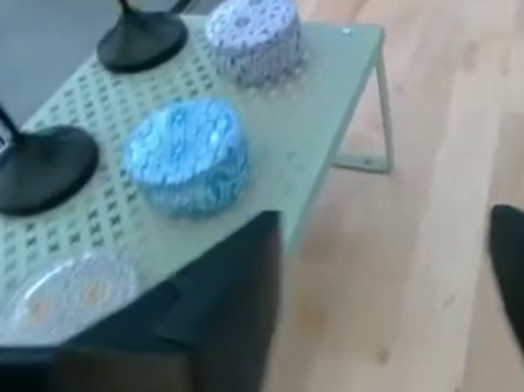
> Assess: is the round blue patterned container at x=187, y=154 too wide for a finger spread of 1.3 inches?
Yes.
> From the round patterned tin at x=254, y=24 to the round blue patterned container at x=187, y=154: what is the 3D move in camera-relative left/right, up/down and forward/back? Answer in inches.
0.9 inches left, 3.0 inches down, 2.7 inches back.
